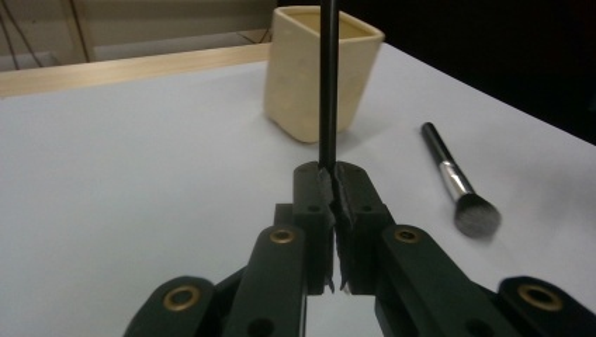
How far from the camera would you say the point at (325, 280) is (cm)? Roughly 8.3 cm.
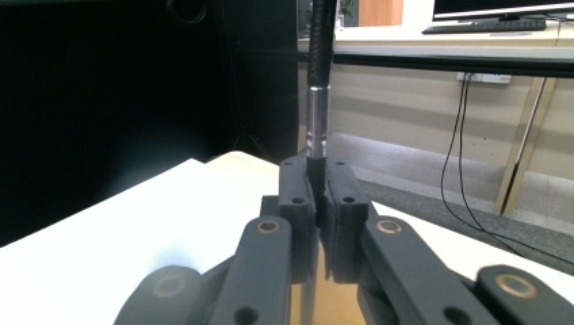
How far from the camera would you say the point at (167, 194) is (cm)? Roughly 47.3 cm.
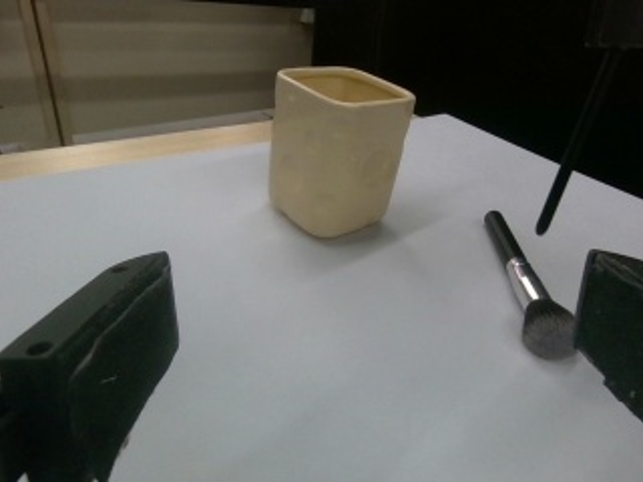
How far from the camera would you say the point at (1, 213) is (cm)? Roughly 30.8 cm.
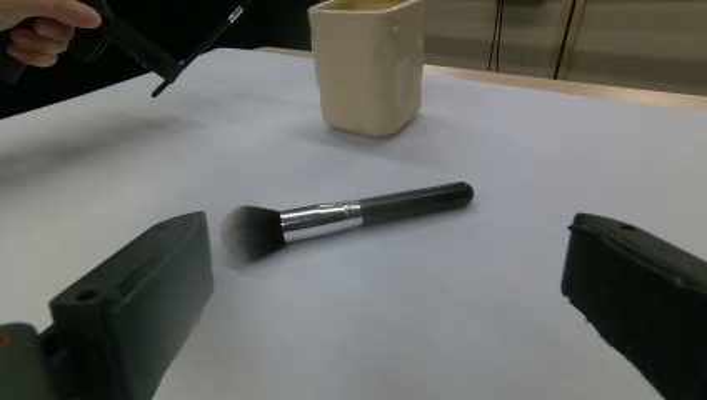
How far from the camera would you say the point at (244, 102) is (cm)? Roughly 44.0 cm.
